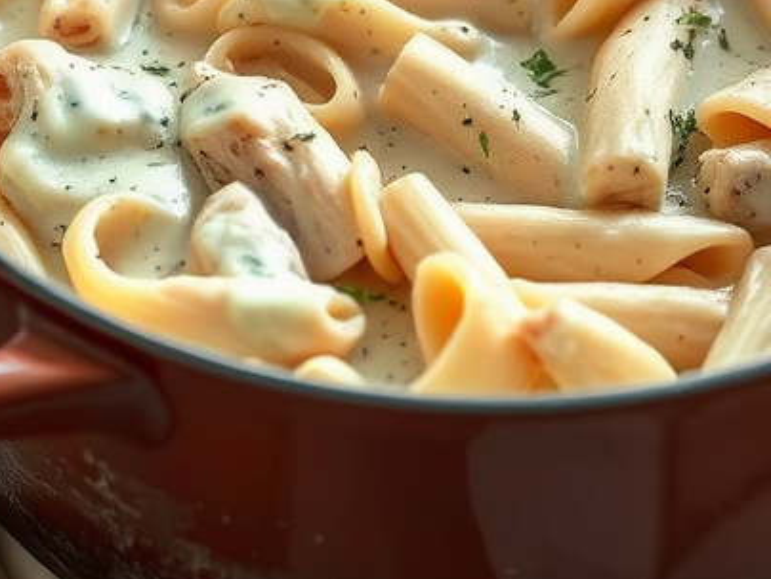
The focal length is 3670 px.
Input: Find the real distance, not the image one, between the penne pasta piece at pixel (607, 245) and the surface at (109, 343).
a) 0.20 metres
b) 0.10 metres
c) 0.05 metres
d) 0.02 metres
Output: b
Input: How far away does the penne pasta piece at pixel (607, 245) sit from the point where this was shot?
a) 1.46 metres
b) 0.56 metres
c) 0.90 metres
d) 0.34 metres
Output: b
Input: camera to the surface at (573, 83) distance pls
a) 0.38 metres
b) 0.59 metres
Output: b
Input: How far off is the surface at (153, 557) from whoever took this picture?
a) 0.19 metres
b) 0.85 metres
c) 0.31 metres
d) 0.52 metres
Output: d
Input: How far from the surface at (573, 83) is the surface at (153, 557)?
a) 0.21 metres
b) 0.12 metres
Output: b
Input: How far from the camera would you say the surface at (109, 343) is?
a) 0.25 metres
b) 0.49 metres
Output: b
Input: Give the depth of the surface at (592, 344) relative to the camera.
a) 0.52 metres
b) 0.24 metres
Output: a
